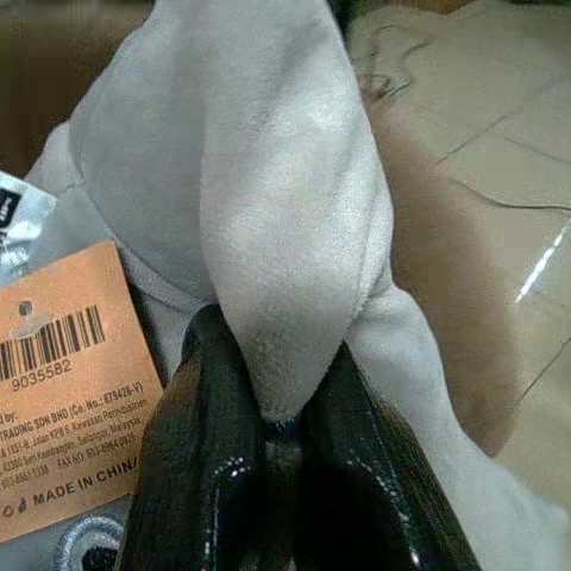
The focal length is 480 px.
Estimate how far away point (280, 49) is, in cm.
8.2
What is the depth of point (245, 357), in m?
0.068
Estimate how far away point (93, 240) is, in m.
0.122
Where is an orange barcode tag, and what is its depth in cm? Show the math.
Pixel: (41, 391)
Endpoints: (8, 287), (83, 513)
Span in pixels = sqrt((83 - 8)^2 + (513 - 287)^2) = 238 px
Actual span ≈ 5.6 cm
Distance from the camera = focal length * actual span / span in pixels = 480 * 5.6 / 238 = 11.3 cm
